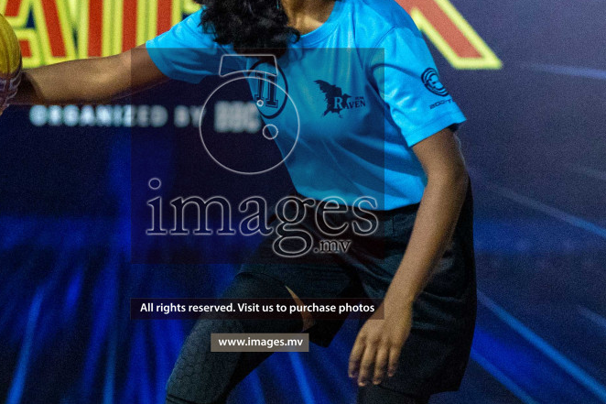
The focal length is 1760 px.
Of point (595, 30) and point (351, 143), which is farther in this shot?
point (595, 30)

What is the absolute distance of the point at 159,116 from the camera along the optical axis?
1004cm

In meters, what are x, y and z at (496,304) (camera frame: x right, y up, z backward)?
(1.08, -0.57, -9.89)

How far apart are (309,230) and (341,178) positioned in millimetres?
168

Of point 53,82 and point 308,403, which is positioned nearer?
point 53,82

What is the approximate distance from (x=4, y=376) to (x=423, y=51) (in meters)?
6.23

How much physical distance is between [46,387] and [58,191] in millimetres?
1160

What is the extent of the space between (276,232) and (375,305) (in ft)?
1.11

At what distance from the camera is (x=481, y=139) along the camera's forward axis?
990 centimetres

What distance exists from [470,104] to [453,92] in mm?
127

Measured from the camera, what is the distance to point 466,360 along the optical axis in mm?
4869

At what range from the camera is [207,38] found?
4.85 m

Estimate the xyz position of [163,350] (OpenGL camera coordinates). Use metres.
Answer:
(-0.81, -0.86, -10.17)

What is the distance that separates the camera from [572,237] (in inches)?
387

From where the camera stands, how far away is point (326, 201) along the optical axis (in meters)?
4.83

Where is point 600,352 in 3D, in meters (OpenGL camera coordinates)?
(1.65, -0.83, -9.84)

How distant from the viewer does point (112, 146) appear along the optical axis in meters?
10.2

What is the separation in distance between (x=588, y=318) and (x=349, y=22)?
17.8ft

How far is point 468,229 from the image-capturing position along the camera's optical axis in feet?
15.9

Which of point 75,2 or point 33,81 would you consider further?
point 75,2

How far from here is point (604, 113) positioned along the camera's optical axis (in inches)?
384
